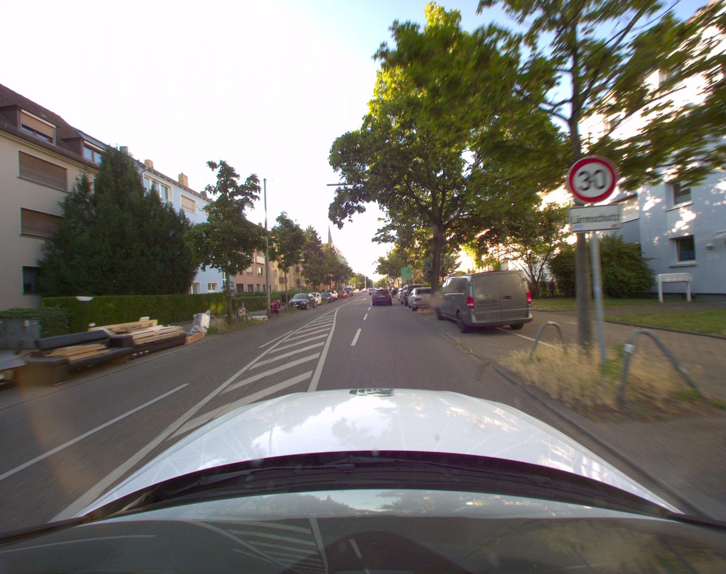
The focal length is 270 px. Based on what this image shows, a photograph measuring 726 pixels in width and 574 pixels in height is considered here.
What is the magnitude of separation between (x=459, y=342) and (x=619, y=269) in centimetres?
1246

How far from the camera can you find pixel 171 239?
17.1 m

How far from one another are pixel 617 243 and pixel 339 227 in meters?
14.8

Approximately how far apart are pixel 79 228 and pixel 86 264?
116 inches

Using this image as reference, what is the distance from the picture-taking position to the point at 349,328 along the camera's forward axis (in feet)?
34.7

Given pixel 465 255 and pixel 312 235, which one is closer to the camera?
pixel 465 255

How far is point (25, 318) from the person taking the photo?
9.53m

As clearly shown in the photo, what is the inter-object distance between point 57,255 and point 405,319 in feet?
62.3

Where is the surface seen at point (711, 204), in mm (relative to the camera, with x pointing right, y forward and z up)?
(14741, 11657, 3434)

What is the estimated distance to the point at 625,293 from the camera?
552 inches

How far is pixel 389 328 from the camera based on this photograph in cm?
996

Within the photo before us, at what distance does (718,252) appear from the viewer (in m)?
11.6

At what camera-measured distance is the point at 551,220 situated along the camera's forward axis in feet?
38.8

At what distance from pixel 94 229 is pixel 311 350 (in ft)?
51.3

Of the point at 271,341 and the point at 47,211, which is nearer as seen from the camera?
the point at 271,341

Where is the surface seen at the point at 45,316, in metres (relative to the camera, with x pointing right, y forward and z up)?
(-11.29, 9.50, -1.07)

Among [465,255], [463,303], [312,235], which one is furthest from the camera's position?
[312,235]

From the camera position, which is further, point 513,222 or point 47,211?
point 47,211

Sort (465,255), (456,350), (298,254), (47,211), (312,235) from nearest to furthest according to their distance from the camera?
(456,350), (47,211), (298,254), (465,255), (312,235)

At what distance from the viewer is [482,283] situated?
7850 millimetres

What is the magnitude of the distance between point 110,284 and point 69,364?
1141 cm

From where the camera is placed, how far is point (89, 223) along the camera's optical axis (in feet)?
49.5

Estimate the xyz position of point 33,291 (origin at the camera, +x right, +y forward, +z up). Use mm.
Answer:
(-18134, 14723, -304)
